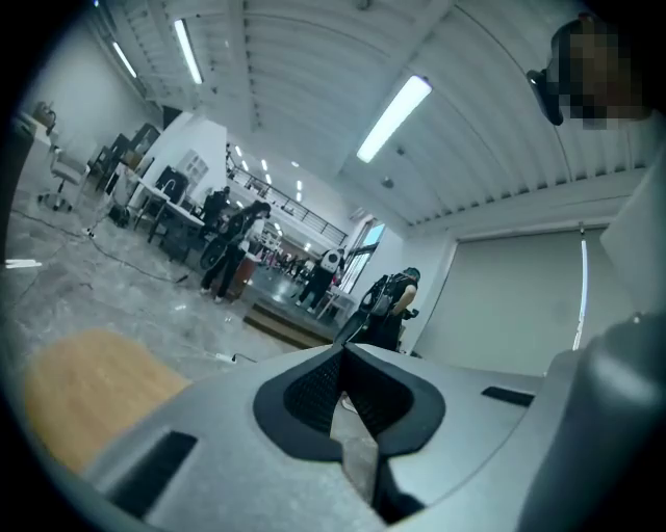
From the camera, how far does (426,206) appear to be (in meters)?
2.365

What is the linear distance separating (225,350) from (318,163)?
10.216 feet

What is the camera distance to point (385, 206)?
2.953 m

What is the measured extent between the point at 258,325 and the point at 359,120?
2948mm

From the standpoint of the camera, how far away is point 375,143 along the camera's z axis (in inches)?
56.49

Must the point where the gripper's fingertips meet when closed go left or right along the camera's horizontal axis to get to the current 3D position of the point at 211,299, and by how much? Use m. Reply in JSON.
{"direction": "left", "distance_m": 1.732}

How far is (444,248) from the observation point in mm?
2110

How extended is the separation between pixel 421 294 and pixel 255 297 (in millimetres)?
2674

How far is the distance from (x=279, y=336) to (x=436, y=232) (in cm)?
297.8

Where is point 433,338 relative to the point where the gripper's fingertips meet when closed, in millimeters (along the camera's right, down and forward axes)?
(1248, 910, 1685)

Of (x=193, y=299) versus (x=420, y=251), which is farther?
(x=420, y=251)

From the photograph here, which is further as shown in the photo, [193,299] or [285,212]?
[285,212]

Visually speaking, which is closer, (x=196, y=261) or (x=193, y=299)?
(x=193, y=299)

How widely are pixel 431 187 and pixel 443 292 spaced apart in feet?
5.035

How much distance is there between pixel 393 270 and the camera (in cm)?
305.4

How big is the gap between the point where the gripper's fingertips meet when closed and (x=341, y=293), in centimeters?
302.2

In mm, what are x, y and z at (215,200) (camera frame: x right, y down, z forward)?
(-2608, -1406, 2719)

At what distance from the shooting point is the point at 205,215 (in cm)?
265.7

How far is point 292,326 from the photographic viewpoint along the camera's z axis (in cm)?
232.1

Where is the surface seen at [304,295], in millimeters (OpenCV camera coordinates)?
(-666, 588, 3017)

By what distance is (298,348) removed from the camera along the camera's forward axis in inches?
79.46

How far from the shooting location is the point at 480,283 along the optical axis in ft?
5.174

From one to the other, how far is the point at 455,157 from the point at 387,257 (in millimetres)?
2457

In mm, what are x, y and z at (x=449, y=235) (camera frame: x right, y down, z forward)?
(1727, -477, 2149)

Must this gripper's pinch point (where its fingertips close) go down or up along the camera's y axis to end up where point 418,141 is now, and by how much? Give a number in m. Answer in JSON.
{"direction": "up", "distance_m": 1.488}

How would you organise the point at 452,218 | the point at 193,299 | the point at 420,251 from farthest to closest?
the point at 420,251 → the point at 452,218 → the point at 193,299

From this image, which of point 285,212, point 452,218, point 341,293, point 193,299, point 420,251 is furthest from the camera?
point 285,212
